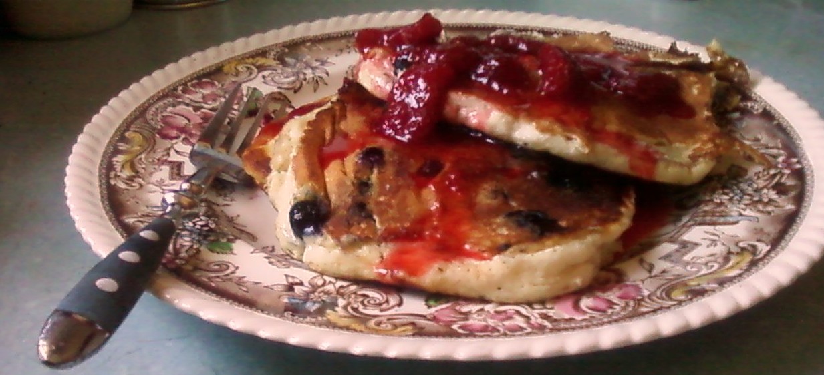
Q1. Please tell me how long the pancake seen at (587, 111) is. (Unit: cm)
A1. It comes to about 13.2 cm.

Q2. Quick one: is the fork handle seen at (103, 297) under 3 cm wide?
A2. yes

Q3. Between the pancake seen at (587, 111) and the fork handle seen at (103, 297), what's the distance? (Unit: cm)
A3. I get 16.4 cm.

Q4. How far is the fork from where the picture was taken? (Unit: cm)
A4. Approximately 33.5 cm.

